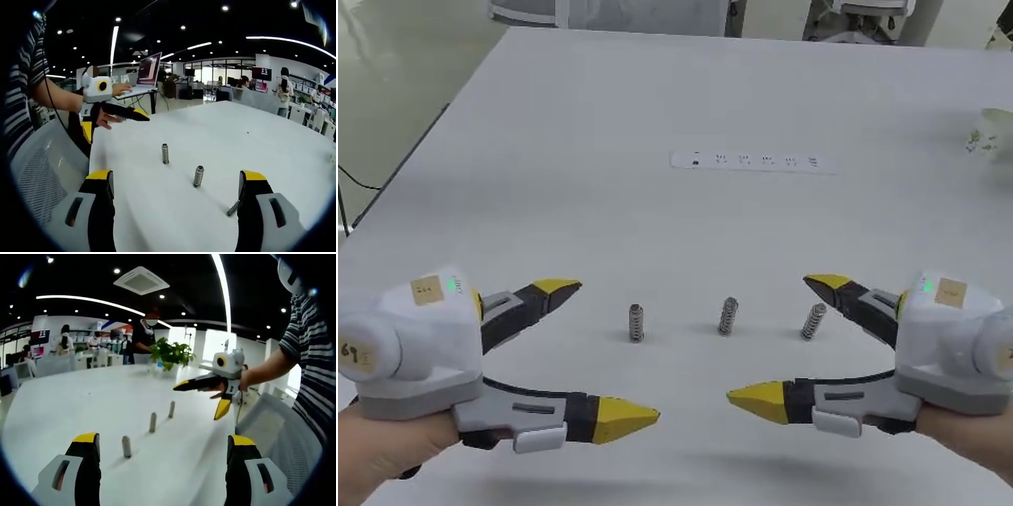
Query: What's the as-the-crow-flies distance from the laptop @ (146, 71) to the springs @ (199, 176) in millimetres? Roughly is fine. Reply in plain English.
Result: A straight line from the laptop @ (146, 71) to the springs @ (199, 176) would be 783 millimetres long.
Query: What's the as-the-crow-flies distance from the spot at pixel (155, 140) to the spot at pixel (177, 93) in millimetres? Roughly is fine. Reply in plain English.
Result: A straight line from the spot at pixel (155, 140) to the spot at pixel (177, 93) would be 4935 millimetres long.
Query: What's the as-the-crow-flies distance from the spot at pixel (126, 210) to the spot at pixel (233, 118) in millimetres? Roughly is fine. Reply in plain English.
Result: A straight line from the spot at pixel (126, 210) to the spot at pixel (233, 118) would be 661 millimetres long.
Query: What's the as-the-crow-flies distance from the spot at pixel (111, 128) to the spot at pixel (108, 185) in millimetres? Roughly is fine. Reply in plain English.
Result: A straight line from the spot at pixel (111, 128) to the spot at pixel (108, 185) would be 293 millimetres long.
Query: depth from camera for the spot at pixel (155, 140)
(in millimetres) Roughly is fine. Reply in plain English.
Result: Seen from the camera, the spot at pixel (155, 140) lies at a depth of 399 millimetres.
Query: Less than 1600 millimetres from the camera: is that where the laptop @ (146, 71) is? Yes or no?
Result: Yes.
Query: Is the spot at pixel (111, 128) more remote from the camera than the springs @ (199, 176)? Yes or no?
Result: Yes.
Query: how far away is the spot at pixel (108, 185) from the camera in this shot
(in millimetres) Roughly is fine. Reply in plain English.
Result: The spot at pixel (108, 185) appears at a camera distance of 68 millimetres.
